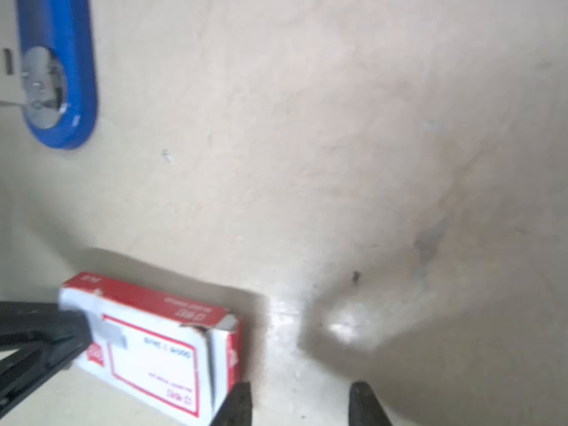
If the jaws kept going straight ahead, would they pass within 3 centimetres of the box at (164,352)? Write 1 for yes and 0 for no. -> 0
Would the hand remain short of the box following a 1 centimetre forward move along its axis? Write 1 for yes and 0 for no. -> 1
